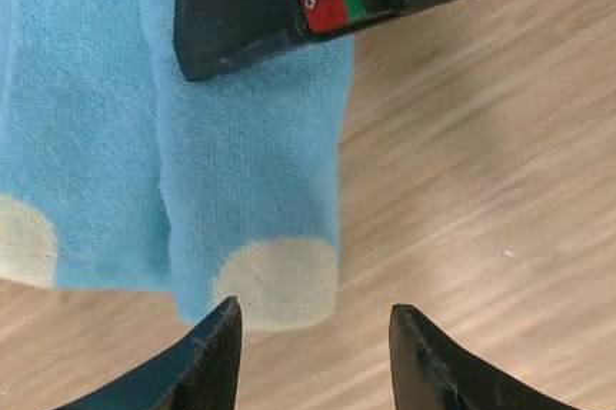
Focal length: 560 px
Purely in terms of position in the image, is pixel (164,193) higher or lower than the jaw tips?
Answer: higher
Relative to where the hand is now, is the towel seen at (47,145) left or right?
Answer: left
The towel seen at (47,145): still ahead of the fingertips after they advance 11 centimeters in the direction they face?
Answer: no
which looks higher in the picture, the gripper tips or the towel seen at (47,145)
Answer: the towel seen at (47,145)
